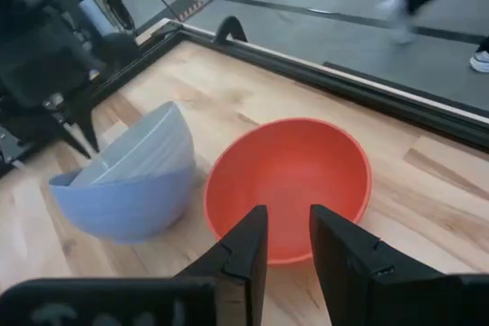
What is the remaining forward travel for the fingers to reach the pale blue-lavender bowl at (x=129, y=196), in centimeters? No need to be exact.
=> 14cm.
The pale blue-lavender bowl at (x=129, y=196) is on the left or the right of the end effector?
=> Left.
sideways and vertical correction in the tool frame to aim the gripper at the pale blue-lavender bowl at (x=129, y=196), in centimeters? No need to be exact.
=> Left by 13cm, then down by 6cm.
